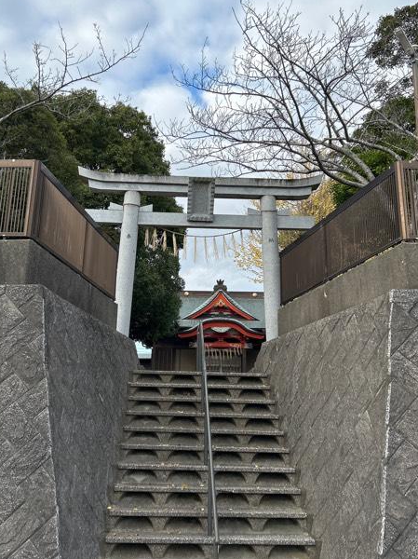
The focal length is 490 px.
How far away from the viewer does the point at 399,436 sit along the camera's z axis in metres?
3.77

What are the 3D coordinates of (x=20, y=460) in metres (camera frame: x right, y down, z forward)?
(-1.37, 1.30, 3.65)

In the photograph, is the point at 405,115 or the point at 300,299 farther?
the point at 405,115

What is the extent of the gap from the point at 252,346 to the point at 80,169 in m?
8.75

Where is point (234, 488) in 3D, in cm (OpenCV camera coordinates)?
(24, 205, 505)

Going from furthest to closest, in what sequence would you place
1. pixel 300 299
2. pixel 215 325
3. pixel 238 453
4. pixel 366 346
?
pixel 215 325
pixel 300 299
pixel 238 453
pixel 366 346

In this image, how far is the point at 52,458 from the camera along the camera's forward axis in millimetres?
3663

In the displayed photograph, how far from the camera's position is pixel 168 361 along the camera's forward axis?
17133 mm

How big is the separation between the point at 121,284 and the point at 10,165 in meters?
4.96

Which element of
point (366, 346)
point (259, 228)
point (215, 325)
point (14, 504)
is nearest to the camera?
point (14, 504)

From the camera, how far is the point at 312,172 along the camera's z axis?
924 cm

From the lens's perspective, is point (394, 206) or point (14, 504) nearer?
point (14, 504)

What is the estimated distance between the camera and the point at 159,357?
17.2 m

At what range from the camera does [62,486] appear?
3.75 metres

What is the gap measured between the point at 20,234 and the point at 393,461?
11.8 ft

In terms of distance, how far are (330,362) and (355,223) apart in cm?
159

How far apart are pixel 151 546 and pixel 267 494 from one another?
126 centimetres

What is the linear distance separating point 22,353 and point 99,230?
3.27 metres

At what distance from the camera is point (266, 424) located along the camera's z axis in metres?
6.18

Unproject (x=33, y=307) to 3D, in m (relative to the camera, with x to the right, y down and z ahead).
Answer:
(-1.46, 0.23, 4.09)

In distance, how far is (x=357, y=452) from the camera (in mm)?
4109

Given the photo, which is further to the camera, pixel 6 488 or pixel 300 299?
pixel 300 299

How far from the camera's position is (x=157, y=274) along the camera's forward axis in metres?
14.5
